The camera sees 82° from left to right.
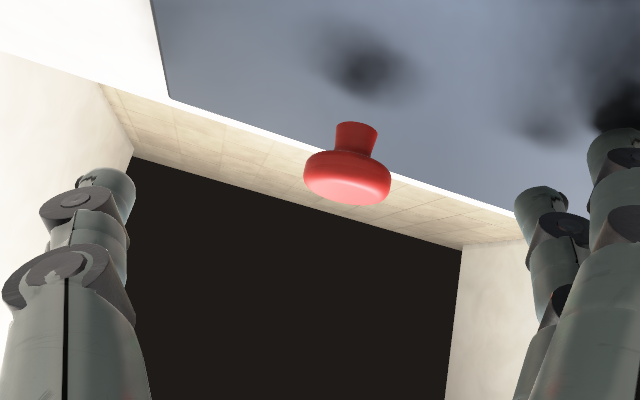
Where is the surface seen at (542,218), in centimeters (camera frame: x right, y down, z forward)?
(6.6, 0.6, 11.1)

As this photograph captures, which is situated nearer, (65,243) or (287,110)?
(65,243)

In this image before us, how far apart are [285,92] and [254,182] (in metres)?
3.667

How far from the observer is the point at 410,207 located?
3.396 meters

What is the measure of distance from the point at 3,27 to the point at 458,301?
179.12 inches

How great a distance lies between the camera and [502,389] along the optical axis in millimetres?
3317

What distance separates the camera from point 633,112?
0.104 metres

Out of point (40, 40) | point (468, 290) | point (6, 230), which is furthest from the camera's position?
point (468, 290)

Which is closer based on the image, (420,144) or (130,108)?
(420,144)

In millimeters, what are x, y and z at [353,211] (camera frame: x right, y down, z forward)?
(361, 124, 3996)

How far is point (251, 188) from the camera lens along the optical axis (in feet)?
13.129

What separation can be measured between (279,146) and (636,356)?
266.5cm

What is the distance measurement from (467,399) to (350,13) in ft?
14.297

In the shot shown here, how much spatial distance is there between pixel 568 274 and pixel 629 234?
0.029 metres

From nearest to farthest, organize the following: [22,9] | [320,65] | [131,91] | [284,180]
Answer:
1. [320,65]
2. [22,9]
3. [131,91]
4. [284,180]

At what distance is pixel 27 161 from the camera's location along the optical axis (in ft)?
5.847

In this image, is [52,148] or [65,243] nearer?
[65,243]

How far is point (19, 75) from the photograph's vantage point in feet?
5.042

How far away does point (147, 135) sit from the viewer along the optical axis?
3060 millimetres

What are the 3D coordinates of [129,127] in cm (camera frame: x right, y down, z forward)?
(-152.3, -58.0, 296.7)

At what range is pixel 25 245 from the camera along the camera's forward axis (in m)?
2.000

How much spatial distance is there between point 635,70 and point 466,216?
135.02 inches

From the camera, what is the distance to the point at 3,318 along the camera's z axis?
1.996 m
